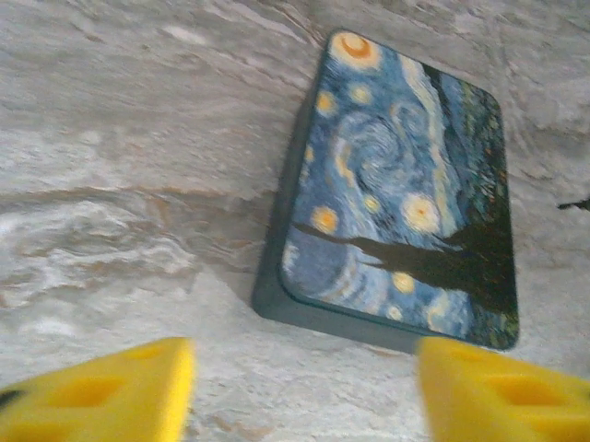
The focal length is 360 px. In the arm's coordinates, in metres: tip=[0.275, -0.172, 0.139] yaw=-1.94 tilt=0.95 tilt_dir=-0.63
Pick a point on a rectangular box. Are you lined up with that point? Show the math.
Rectangular box: at (388, 253)
Spot straight below the gripper: (225, 375)
Gap right in the picture: about 0.062 m
Gap up in the picture: about 0.052 m
Picture right, in the arm's axes = (cos(yaw), sin(yaw)) = (cos(-1.94), sin(-1.94)) = (-0.361, -0.933)
Picture up, in the arm's axes = (-sin(yaw), cos(yaw)) = (0.933, -0.361)
Move = gap right * picture right + gap up * picture up = 0.062 * (-0.361, -0.933) + 0.052 * (0.933, -0.361) = (0.026, -0.077) m
Goal = tip + move = (0.275, -0.172) + (0.026, -0.077) = (0.301, -0.249) m
Distance to move = sqrt(0.026^2 + (-0.077)^2) = 0.081 m
Lined up (within 0.02 m)? 0.081 >= 0.02, so no
